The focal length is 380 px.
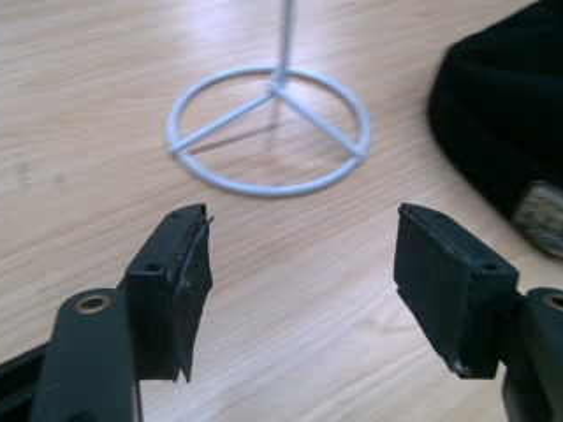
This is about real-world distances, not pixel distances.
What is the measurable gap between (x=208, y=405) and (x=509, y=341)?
12.3 cm

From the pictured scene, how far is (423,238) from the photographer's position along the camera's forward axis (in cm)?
9.0

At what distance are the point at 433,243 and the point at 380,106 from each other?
0.723ft

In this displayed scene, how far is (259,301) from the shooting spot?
0.18 m

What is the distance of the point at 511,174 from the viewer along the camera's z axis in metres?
0.21

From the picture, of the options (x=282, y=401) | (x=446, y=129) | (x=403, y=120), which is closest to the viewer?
(x=282, y=401)

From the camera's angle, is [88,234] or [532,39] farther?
[532,39]

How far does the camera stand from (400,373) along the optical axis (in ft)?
0.54

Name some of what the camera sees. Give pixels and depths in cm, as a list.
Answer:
- cap (542,106): 19.9 cm

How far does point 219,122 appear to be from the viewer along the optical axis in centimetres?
25.2

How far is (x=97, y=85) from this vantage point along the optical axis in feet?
0.95

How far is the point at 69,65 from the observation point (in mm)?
304

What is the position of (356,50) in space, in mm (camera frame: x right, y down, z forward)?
(65, -141, 336)

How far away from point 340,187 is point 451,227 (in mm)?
147

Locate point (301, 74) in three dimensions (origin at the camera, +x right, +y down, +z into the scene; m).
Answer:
(0.015, -0.107, 0.301)

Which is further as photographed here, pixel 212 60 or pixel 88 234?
pixel 212 60

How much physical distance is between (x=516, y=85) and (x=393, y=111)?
0.278 ft

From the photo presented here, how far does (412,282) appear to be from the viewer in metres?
0.09
